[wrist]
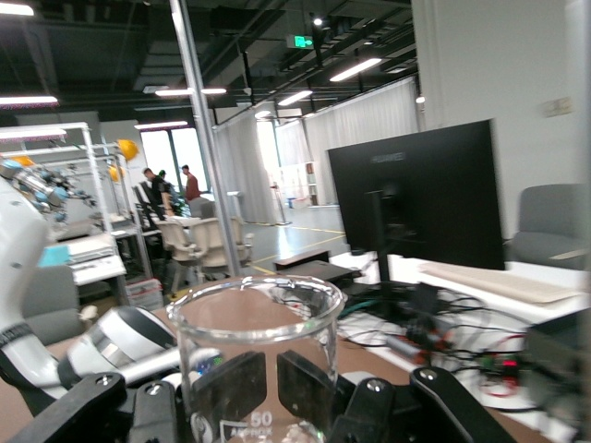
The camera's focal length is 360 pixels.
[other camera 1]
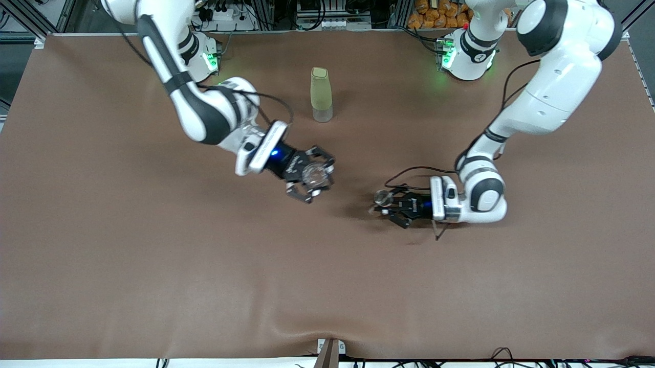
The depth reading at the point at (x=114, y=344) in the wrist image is 30.6 cm.
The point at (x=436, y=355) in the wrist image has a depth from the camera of 71.5 cm.
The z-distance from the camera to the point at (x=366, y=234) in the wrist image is 107.1 cm.
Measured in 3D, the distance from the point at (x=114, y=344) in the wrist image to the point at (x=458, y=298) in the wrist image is 88.2 cm.
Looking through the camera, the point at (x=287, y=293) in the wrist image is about 13.0 cm away.
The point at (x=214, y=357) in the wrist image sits 9.3 cm from the camera.
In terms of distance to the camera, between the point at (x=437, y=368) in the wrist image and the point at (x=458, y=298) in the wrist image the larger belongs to the point at (x=458, y=298) in the wrist image.
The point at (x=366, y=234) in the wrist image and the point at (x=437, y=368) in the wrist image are 97.5 cm apart.
